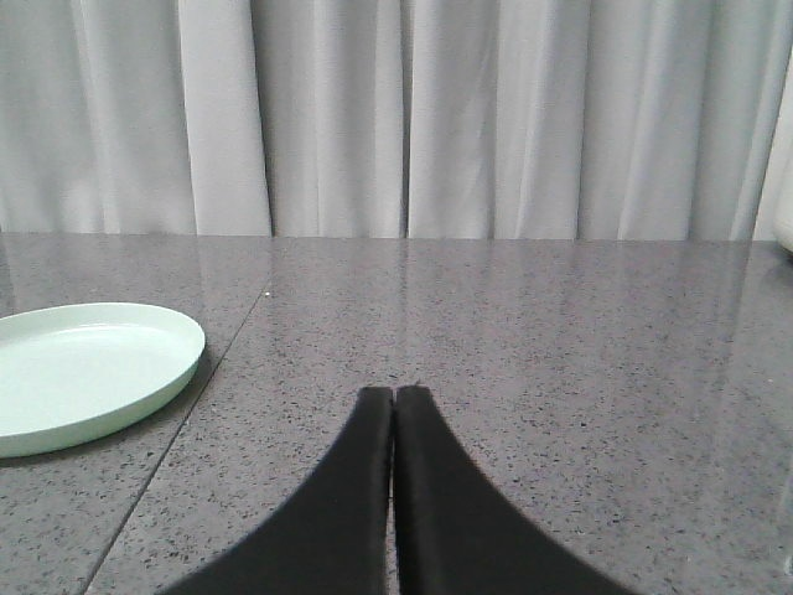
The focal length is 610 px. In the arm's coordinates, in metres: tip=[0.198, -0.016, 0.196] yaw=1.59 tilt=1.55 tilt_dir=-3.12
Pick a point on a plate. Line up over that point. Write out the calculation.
Plate: pixel (87, 373)
Where the gripper would land: (397, 428)
Gap right in the picture ≈ -0.206 m
Gap up in the picture ≈ 0.260 m
Picture right, in the arm's axes = (cos(yaw), sin(yaw)) = (cos(1.59), sin(1.59)) = (-0.019, 1.000)
Picture up, in the arm's axes = (-sin(yaw), cos(yaw)) = (-1.000, -0.019)
Move = gap right × picture right + gap up × picture up = -0.206 × (-0.019, 1.000) + 0.260 × (-1.000, -0.019) = (-0.256, -0.211) m
Target = tip + move = (0.198, -0.016) + (-0.256, -0.211) = (-0.058, -0.227) m
Distance to move = √((-0.256)² + (-0.211)²) = 0.332 m
Already lined up (within 0.02 m)? 0.332 ≥ 0.02, so no
